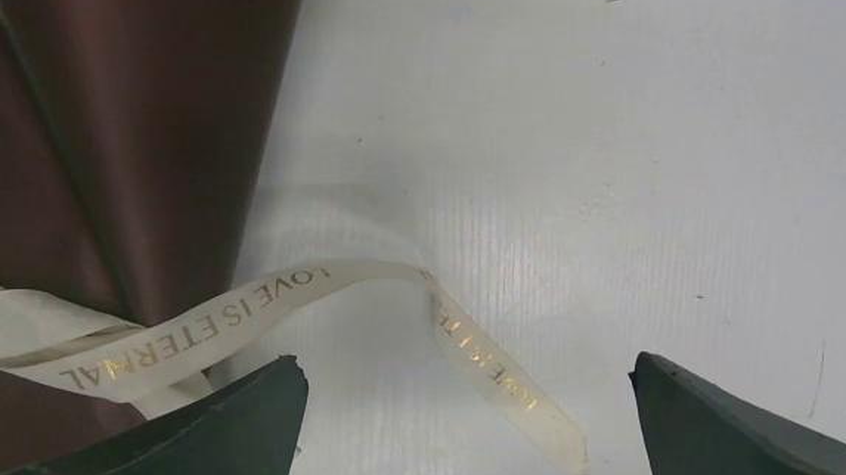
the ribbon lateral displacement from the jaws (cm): 15.6 to the left
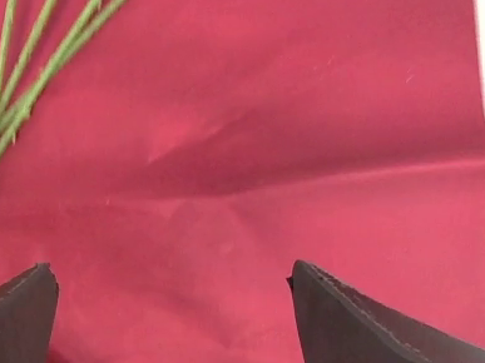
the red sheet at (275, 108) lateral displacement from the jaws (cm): 5.5 to the right
